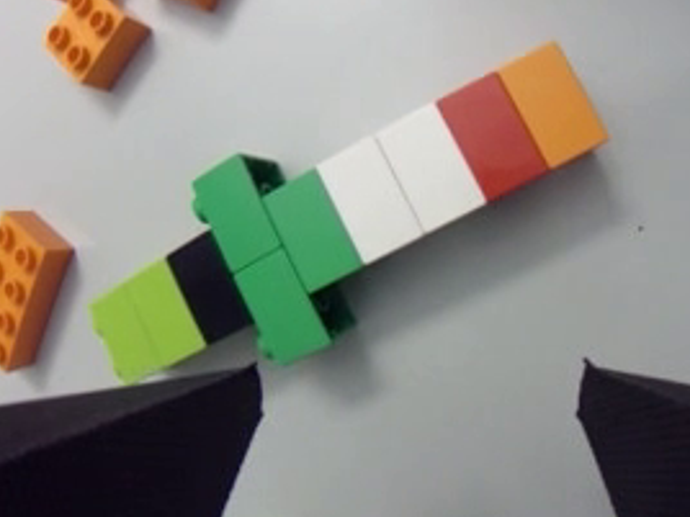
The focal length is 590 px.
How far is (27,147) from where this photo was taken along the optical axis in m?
0.233

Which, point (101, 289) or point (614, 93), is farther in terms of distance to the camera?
point (101, 289)

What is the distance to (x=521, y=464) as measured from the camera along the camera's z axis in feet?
0.611

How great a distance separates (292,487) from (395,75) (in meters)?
0.153

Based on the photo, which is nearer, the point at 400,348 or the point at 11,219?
the point at 400,348

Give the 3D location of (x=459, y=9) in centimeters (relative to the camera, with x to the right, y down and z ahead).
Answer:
(3.7, -8.3, 18.0)

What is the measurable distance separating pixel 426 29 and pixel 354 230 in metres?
0.076

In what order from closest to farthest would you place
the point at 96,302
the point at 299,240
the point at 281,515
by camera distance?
the point at 299,240, the point at 96,302, the point at 281,515

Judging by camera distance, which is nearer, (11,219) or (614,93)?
(614,93)

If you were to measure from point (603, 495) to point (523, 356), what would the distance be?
6.1 cm

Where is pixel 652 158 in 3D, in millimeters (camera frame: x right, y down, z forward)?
(98, -32, 167)

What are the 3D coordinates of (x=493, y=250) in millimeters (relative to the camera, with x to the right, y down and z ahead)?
(47, -2, 184)

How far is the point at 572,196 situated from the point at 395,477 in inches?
4.51

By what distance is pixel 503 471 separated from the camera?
7.40 inches

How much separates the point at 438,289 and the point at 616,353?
0.207 ft

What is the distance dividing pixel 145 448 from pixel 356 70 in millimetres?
149

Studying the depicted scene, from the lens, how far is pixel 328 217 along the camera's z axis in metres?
0.165

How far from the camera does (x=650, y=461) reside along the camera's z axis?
0.076 metres

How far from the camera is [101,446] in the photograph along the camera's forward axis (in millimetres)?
66

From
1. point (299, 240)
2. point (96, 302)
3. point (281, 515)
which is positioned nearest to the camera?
point (299, 240)

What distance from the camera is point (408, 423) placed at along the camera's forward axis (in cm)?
19.5

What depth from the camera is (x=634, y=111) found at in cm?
16.8

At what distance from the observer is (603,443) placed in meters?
0.098
